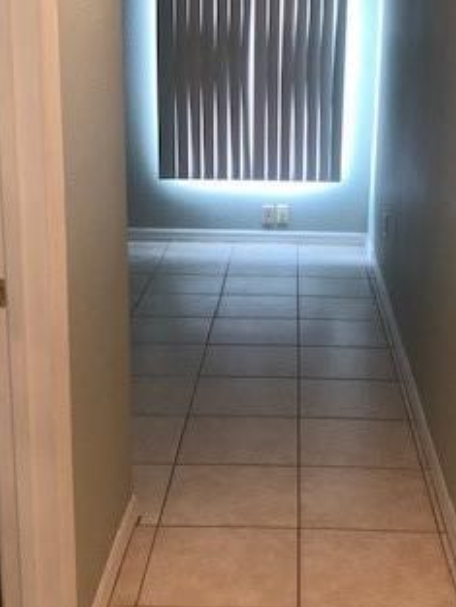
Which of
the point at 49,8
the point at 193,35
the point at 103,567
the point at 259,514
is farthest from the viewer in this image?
the point at 193,35

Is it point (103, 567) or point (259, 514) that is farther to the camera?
point (259, 514)

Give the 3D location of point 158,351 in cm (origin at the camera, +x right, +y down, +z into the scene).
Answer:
(-30, 21, 414)

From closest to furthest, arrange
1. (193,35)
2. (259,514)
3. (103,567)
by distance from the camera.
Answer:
(103,567), (259,514), (193,35)

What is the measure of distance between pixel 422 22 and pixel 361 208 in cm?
270

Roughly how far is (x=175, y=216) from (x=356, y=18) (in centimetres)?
170

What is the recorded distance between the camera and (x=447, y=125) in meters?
2.75

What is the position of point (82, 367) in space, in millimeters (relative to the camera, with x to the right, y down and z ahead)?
(-308, 136, 2056)

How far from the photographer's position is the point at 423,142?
333cm

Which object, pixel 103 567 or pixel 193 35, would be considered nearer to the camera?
pixel 103 567

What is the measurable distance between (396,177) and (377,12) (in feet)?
5.66

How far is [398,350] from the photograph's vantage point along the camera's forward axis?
4.08 m

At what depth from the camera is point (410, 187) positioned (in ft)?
12.5

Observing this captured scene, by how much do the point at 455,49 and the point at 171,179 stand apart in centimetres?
367

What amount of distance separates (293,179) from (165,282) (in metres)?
1.29

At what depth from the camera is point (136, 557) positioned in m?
2.57

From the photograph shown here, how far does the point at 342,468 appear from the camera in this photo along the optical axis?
3.05 m

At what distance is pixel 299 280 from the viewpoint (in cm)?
530

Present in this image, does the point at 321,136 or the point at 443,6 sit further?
the point at 321,136

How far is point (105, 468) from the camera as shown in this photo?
2338 mm

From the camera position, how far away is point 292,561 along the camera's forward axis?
2546mm

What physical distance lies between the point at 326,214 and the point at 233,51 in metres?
1.19

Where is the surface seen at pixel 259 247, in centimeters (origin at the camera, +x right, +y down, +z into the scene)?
(20, -36, 613)
